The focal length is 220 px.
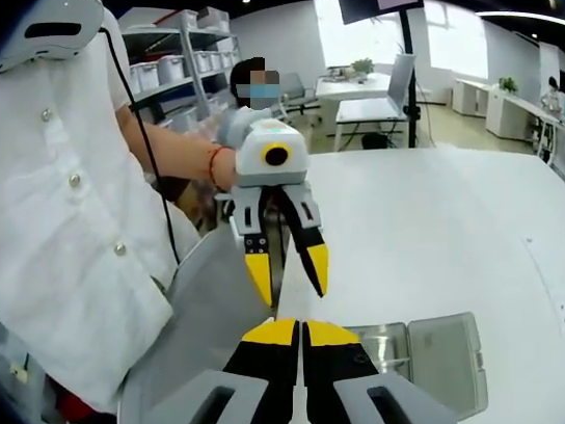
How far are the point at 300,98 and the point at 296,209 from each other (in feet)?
12.532

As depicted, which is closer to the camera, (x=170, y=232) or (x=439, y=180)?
(x=170, y=232)

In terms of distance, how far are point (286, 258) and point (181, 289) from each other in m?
0.228

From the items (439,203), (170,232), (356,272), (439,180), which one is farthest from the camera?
(439,180)

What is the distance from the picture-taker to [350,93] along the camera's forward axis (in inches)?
70.88

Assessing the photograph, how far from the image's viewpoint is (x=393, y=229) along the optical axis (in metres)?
0.418

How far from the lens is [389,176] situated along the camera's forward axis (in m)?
0.568

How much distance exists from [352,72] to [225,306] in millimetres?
3248

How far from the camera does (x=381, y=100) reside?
865 mm

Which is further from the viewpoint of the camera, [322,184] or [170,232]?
[322,184]

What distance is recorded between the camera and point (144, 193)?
22.9 centimetres

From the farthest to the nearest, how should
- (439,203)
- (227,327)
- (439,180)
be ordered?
(439,180) > (439,203) > (227,327)

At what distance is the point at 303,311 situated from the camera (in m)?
0.332

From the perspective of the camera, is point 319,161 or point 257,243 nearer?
point 257,243

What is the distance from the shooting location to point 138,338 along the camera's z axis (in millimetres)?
165

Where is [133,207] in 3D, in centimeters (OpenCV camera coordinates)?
(-16.7, -0.7, 20.4)

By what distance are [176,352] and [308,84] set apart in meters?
4.671

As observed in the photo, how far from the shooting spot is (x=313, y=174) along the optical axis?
665 millimetres

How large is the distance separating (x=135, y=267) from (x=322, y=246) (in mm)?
193

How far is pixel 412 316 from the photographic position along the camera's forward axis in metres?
0.269

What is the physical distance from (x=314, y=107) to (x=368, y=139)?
9.027 ft

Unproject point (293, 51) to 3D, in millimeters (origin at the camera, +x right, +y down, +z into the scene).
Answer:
(148, -3375, 3712)

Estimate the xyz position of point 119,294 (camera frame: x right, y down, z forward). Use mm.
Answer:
(-159, 76, 158)
